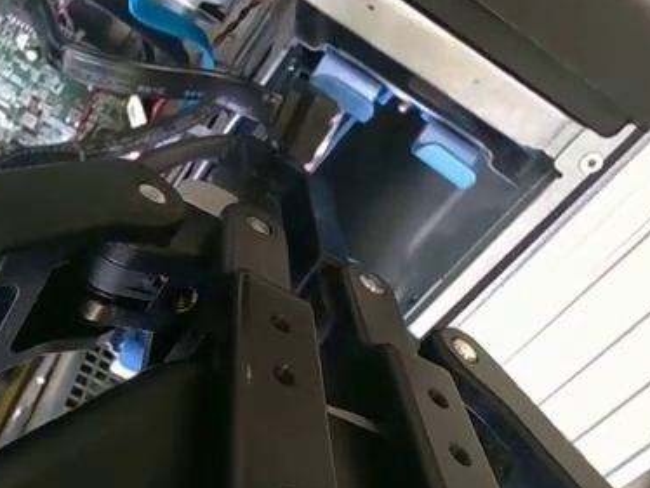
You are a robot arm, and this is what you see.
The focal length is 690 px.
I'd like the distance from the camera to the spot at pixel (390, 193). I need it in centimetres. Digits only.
24.2

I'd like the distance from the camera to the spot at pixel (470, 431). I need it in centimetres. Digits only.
9.6

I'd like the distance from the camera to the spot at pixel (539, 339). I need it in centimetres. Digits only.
40.8

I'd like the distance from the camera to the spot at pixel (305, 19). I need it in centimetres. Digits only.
16.7

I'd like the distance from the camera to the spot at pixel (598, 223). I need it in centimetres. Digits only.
36.7

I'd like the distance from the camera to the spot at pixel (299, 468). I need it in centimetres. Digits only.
7.4

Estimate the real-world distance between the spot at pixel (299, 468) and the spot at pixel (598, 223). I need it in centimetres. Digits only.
32.7

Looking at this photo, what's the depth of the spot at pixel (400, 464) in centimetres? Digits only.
8.9

